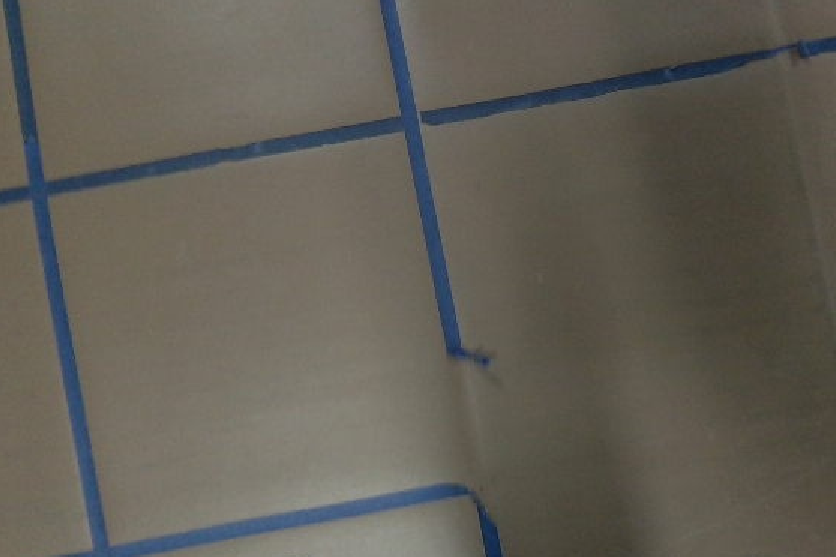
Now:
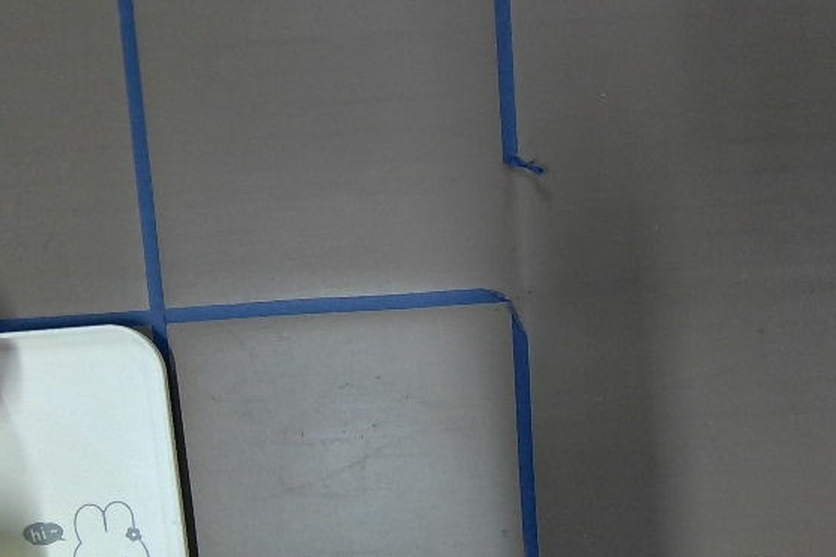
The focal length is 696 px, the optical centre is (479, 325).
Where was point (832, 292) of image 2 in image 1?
[807, 442]
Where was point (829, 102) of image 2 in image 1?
[769, 252]
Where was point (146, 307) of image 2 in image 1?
[89, 547]
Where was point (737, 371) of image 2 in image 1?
[723, 538]
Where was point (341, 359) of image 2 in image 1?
out of view
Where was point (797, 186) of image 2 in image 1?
[752, 339]
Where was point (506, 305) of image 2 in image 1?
[470, 498]
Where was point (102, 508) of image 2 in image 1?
out of view
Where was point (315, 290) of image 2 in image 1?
[267, 507]
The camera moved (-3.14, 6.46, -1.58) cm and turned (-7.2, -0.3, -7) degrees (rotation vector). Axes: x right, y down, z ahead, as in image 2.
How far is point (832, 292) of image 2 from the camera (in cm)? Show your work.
Match in image 1: (807, 442)
Lens distortion: small
Without the rotation = (807, 442) rotated by (7.2, 0.3, 7) degrees = (795, 392)
Shift in y = 392 - 292 = 100 px
Pixels from centre = 392 - 325 = 67 px
Depth = (focal length × move down - pixels from centre × move ahead) / shift = (696 × 6.46 - 67 × (-1.58)) / 100 = (4496.16 - (-105.86)) / 100 = 4602.02 / 100 = 46.0 cm
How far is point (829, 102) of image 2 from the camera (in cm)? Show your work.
Match in image 1: (769, 252)
Lens distortion: small
Without the rotation = (769, 252) rotated by (7.2, 0.3, 7) degrees = (791, 199)
Shift in y = 199 - 102 = 97 px
Pixels from centre = 199 - 325 = -126 px
Depth = (focal length × move down - pixels from centre × move ahead) / shift = (696 × 6.46 - (-126) × (-1.58)) / 97 = (4496.16 - 199.08) / 97 = 4297.08 / 97 = 44.3 cm
